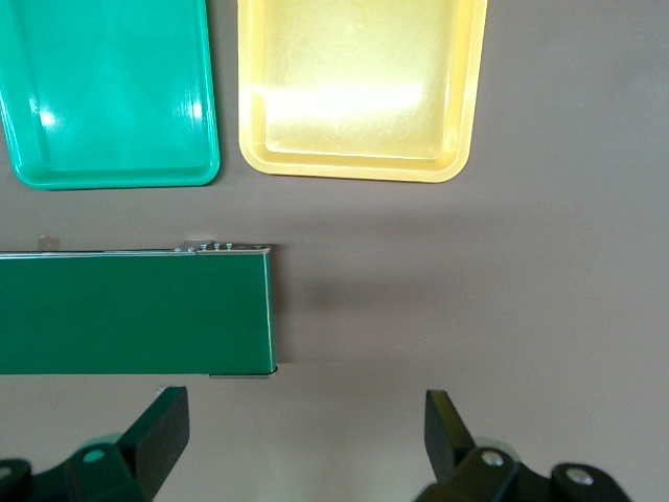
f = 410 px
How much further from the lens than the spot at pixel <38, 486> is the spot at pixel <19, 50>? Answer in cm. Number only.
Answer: 37.2
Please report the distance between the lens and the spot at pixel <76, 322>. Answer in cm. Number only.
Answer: 48.0
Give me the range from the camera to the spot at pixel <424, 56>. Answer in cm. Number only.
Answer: 46.2
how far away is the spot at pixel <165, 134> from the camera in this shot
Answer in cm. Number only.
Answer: 49.1
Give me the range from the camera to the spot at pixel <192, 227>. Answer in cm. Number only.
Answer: 52.0
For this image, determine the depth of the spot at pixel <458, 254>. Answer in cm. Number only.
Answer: 52.0
